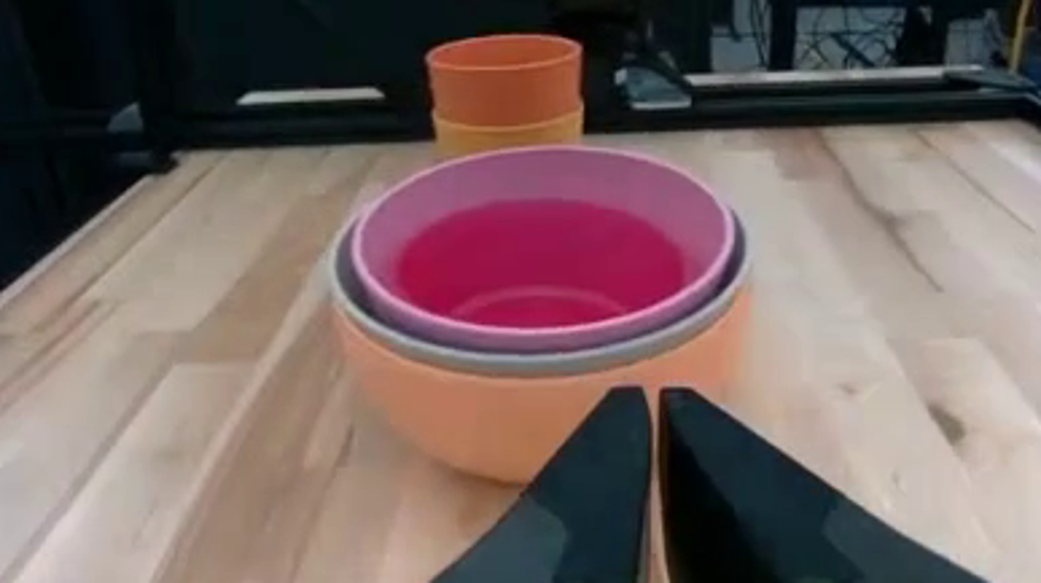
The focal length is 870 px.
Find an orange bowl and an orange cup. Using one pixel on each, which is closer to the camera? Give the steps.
Orange bowl: at (488, 423), depth ≈ 30.0 cm
Orange cup: at (504, 76), depth ≈ 43.1 cm
Depths: 30.0 < 43.1
Closer: orange bowl
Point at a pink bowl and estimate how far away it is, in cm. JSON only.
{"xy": [536, 251], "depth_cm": 40.9}
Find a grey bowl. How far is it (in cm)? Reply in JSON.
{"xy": [576, 361], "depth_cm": 28.4}
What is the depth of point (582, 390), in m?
0.291
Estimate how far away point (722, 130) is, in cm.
73.9
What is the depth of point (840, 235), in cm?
54.1
